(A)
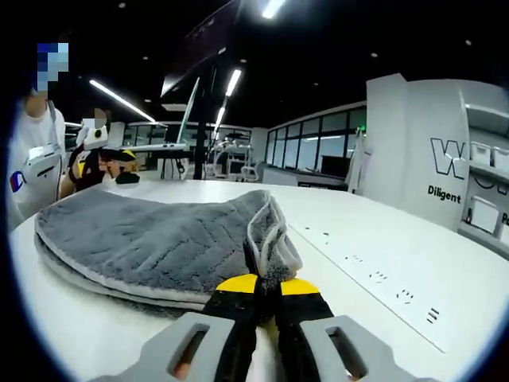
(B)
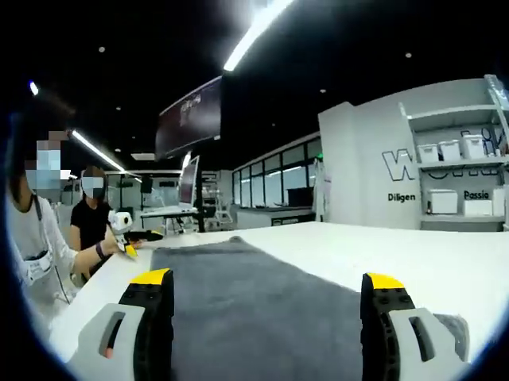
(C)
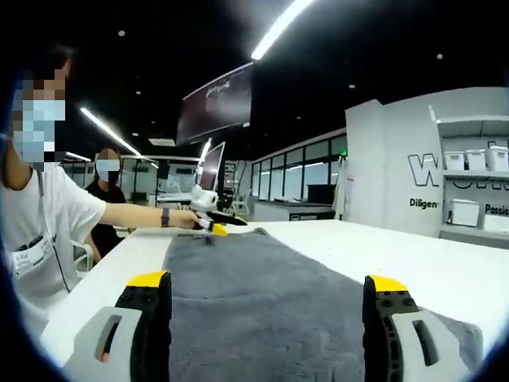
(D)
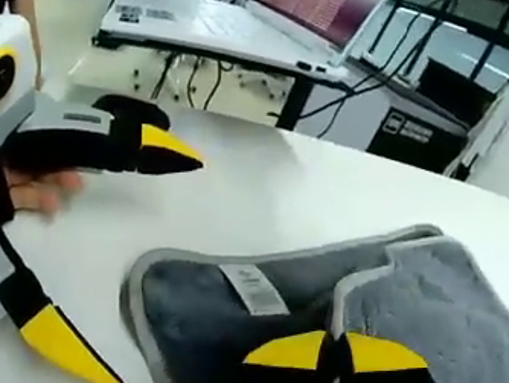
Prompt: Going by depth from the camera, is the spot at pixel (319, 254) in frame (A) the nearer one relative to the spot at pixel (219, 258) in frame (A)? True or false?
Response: false

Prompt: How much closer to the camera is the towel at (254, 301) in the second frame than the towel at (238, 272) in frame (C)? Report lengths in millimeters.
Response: 82 mm

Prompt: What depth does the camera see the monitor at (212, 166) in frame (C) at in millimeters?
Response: 837 mm

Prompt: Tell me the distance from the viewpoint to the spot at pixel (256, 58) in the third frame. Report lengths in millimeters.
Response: 1670 mm

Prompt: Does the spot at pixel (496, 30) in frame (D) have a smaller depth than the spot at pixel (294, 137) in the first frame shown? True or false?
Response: true

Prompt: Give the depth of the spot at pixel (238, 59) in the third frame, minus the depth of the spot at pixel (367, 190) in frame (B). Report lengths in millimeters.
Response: -527 mm

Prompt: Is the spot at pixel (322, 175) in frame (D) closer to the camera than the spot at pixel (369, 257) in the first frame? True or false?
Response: false

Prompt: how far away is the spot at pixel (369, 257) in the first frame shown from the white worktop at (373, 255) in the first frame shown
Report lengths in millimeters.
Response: 15 mm

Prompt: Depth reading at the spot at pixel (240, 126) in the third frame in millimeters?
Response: 671 mm

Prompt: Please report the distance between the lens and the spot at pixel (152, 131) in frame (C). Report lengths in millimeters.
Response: 4312 mm

